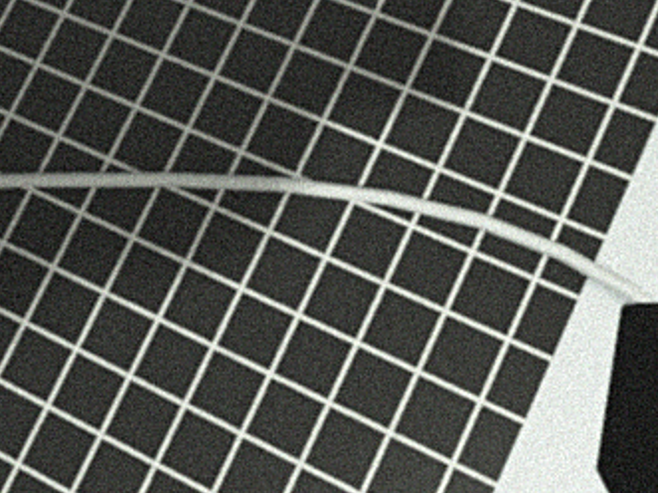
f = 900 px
(1) For this image, determine the depth of the spot at 416,199. Report lengths in centimetres. Answer in a sentence.
Solution: That's 31.0 centimeters.
(2) Give the depth of the spot at 293,191 relative to the camera. Report lengths in centimetres. Tell me briefly.
Solution: Depth: 31.6 centimeters.
(3) Say the depth of the spot at 219,167. Report lengths in centimetres. Tell me briefly.
Solution: 32.3 centimeters from the camera.
(4) How far back from the lens is the spot at 378,32? Report lengths in centimetres. Tell me briefly.
Solution: Maybe 32.8 centimeters.
(5) What's the range from the camera to the spot at 482,416? Report lengths in centimetres. Tell me briefly.
Solution: Looks like 29.8 centimeters.
(6) What depth would a depth sensor at the camera report for the spot at 165,257? Report lengths in centimetres. Tell me briefly.
Solution: Maybe 31.9 centimeters.
(7) What distance is the spot at 559,486 from the camera at? Report lengths in centimetres. Tell me briefly.
Solution: Close to 29.2 centimeters.
